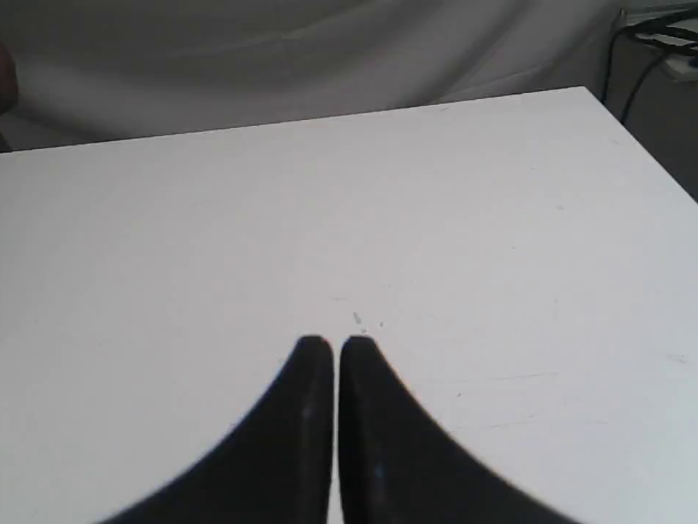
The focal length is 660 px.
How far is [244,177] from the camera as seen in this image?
600 millimetres

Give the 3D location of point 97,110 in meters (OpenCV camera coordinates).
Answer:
(-0.452, -0.272, 1.166)

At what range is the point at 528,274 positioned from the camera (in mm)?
446

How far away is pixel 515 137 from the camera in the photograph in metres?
0.61

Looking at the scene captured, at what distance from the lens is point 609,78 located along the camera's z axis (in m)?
1.27

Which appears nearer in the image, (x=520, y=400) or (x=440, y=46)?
(x=520, y=400)

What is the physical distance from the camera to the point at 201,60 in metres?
1.12

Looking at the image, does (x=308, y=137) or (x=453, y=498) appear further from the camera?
(x=308, y=137)

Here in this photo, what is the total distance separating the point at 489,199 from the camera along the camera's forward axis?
52.8 centimetres

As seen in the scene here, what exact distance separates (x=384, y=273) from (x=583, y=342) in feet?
0.45

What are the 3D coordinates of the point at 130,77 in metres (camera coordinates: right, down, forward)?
(-0.386, -0.325, 1.146)

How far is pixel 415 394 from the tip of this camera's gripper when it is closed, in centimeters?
25.7

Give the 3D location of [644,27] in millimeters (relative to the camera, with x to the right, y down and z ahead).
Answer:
(525, -418, 1172)

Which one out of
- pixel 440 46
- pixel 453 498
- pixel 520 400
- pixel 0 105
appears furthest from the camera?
pixel 440 46

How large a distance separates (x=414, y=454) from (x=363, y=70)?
1.14 metres

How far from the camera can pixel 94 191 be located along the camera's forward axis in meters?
0.61

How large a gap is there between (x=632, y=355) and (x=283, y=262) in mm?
240

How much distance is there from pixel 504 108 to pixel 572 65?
705 mm

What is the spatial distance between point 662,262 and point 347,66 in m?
0.81

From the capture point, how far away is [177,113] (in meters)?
1.18

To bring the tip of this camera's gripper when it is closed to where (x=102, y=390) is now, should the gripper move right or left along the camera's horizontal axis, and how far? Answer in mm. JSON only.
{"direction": "left", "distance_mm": 145}

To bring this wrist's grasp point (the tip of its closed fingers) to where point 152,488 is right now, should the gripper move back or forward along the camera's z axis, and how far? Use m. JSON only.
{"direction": "forward", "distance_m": 0.216}

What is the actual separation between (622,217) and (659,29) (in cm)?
81.7

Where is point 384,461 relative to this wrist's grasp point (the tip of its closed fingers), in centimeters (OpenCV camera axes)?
(0.6, -0.1, -4.7)

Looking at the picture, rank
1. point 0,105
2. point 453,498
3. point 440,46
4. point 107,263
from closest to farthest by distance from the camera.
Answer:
point 453,498 < point 107,263 < point 0,105 < point 440,46

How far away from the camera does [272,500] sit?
0.214ft

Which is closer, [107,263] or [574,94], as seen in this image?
[107,263]
